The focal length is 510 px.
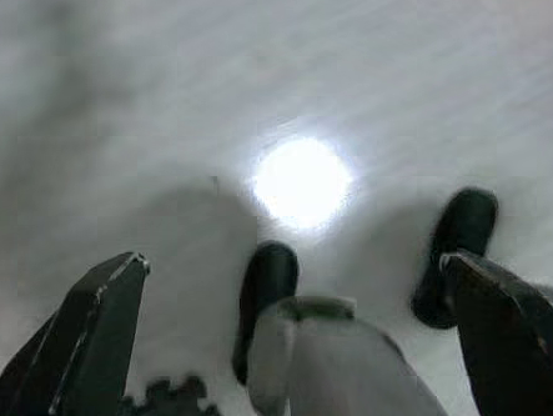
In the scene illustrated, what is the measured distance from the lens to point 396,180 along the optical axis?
630 mm

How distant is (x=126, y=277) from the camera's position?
9.8cm

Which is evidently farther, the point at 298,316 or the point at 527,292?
the point at 298,316

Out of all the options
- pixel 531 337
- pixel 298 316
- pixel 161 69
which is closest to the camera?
pixel 531 337

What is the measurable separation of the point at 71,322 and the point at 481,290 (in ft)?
0.241

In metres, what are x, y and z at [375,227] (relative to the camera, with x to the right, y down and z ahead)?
(0.122, 0.024, 0.634)

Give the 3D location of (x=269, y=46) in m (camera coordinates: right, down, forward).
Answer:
(-0.009, -0.190, 0.588)

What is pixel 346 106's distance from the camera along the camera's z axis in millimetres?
610

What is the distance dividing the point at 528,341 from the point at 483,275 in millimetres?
20

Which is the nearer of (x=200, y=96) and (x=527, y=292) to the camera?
(x=527, y=292)

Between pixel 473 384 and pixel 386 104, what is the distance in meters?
0.548

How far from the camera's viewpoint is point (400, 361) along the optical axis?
26.0cm

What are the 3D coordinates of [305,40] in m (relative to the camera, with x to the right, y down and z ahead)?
(0.033, -0.198, 0.593)

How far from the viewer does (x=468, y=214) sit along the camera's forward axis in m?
0.626

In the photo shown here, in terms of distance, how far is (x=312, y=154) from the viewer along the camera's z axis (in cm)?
61.3

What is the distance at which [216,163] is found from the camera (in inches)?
23.66

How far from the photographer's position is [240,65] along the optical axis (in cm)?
58.8

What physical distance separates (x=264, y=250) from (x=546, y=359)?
1.770 feet

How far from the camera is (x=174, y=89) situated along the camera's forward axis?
58.3 cm

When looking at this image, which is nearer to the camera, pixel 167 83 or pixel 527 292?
pixel 527 292

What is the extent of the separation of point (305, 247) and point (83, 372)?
55.8cm

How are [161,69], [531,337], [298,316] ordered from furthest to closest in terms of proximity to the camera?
1. [161,69]
2. [298,316]
3. [531,337]

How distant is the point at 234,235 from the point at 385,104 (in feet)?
0.797
